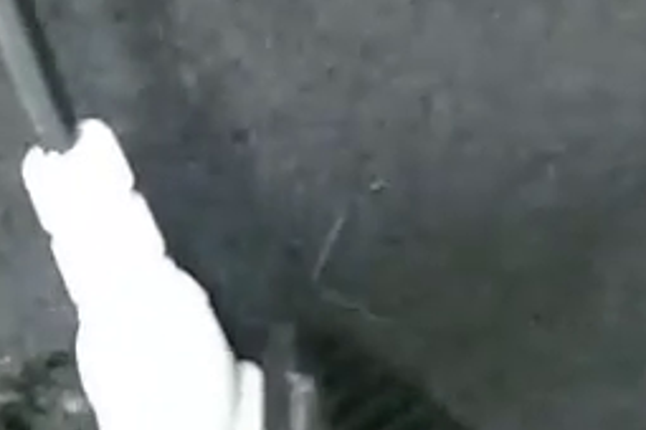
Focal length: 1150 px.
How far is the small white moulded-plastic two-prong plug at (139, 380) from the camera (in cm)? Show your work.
Physical size ≈ 1.5 cm
Opposite edges: (86, 394), (234, 358)
Size in the image = sqrt((234 - 86)^2 + (394 - 358)^2) = 152 px
Distance from the camera = focal length * physical size / size in the image = 1150 * 1.5 / 152 = 11.3 cm
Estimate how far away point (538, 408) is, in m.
0.123
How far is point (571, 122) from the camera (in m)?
0.107
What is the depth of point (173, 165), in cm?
11.1
